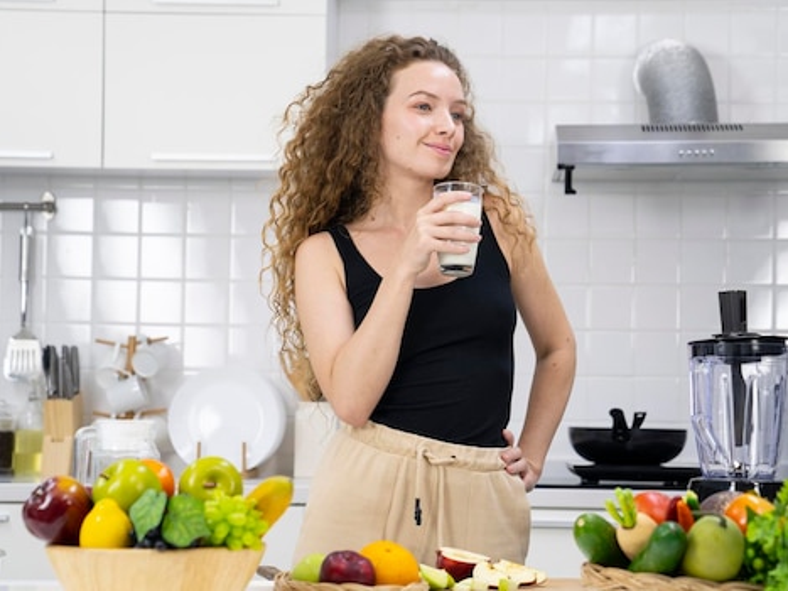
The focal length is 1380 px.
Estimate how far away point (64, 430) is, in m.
3.654
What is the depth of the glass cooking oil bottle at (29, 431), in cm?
374.4
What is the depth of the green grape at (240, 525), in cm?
134.1
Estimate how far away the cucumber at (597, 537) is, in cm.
143.9
